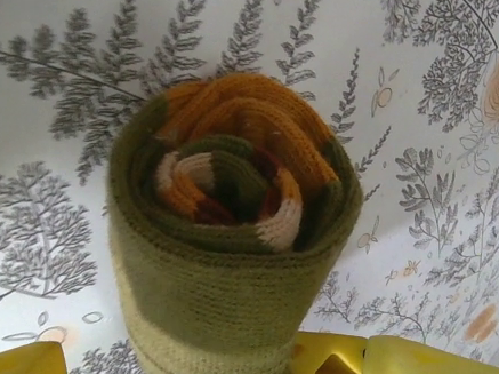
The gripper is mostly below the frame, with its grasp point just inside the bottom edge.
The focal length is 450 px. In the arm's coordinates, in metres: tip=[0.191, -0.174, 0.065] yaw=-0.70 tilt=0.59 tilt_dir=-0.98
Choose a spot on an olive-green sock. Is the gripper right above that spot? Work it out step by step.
Olive-green sock: pixel (226, 255)
Where the gripper would land: (193, 332)
Gap right in the image ≈ 0.007 m
Gap up in the image ≈ 0.021 m
Image right, in the arm's axes = (cos(yaw), sin(yaw)) = (cos(-0.70), sin(-0.70)) = (0.765, -0.644)
Image up, in the arm's axes = (-sin(yaw), cos(yaw)) = (0.644, 0.765)
Move = gap right · image right + gap up · image up = 0.007 · (0.765, -0.644) + 0.021 · (0.644, 0.765) = (0.019, 0.012) m
Target = tip + move = (0.191, -0.174) + (0.019, 0.012) = (0.210, -0.162) m
Length of the move = √(0.019² + 0.012²) = 0.022 m
Lined up (within 0.02 m)? 0.022 ≥ 0.02, so no
